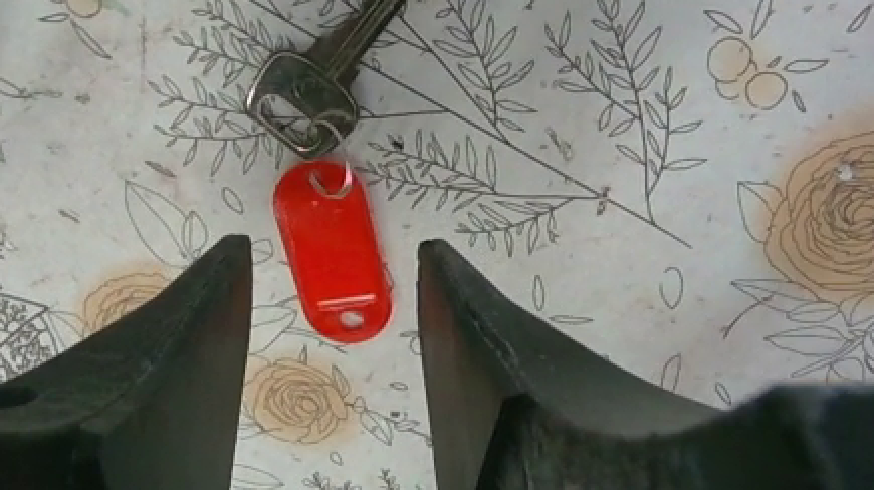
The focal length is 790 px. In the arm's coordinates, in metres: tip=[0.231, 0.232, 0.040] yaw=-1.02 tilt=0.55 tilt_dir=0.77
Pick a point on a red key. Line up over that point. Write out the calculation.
Red key: at (334, 274)
Spot straight below the gripper: (354, 195)
Gap right in the image ≈ -0.005 m
Gap up in the image ≈ -0.021 m
Image right, in the arm's axes = (cos(yaw), sin(yaw)) = (cos(-1.02), sin(-1.02)) = (0.523, -0.852)
Image up, in the arm's axes = (-sin(yaw), cos(yaw)) = (0.852, 0.523)
Move = gap right × image right + gap up × image up = -0.005 × (0.523, -0.852) + (-0.021) × (0.852, 0.523) = (-0.021, -0.007) m
Target = tip + move = (0.231, 0.232) + (-0.021, -0.007) = (0.210, 0.225) m
Distance to move = √((-0.021)² + (-0.007)²) = 0.022 m
Already lined up (within 0.02 m)? 0.022 ≥ 0.02, so no
